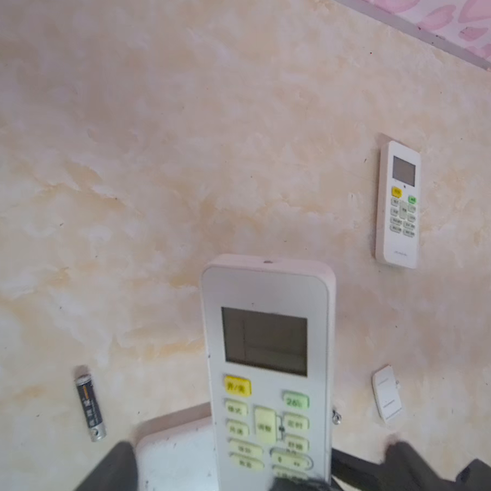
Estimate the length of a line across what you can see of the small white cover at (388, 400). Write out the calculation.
Actual size ≈ 5.5 cm
Opposite edges: (381, 367), (393, 420)
Size in the image = √((393 - 381)² + (420 - 367)²) = 54 px
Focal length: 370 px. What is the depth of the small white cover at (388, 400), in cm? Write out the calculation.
Distance = focal length · actual size / size in the image = 370 · 5.5 / 54 = 37.7 cm
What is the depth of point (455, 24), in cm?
51.0
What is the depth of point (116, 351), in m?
0.27
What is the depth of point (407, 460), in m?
0.08
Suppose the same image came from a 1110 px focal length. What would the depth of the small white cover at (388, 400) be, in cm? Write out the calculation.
Distance = focal length · actual size / size in the image = 1110 · 5.5 / 54 = 113.1 cm
